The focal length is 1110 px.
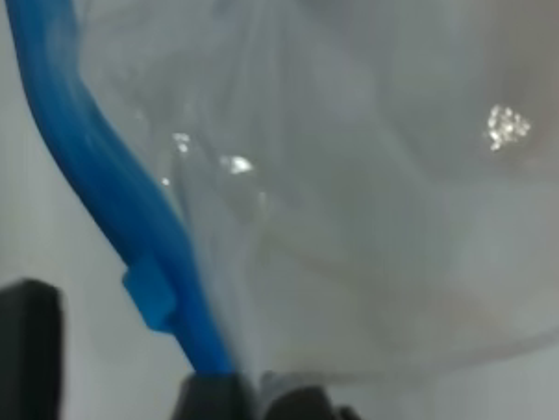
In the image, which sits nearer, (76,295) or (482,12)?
(482,12)

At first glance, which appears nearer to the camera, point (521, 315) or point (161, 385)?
point (521, 315)

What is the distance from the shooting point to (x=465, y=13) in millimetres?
291

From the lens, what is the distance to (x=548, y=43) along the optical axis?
0.27 m

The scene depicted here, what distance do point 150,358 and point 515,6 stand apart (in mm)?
231

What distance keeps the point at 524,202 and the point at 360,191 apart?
0.06 meters

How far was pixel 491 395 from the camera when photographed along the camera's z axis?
0.31 m

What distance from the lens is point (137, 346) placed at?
0.46 meters

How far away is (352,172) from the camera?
0.33 m

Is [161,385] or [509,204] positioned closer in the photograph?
[509,204]

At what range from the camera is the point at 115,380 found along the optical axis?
475 mm

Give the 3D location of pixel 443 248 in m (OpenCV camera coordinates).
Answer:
(0.045, 0.011, 0.310)

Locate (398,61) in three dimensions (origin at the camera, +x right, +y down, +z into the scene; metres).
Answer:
(0.033, -0.041, 0.312)

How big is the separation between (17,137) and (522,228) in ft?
0.97

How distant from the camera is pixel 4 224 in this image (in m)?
0.54

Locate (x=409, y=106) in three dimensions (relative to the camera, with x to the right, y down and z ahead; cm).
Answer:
(3.6, -2.9, 31.1)

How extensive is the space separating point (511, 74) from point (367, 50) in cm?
5.2

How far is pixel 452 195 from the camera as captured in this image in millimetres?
304

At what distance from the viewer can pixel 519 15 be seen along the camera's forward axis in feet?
0.91

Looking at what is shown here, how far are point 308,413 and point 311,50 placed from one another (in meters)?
0.24

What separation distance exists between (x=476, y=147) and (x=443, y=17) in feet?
0.12
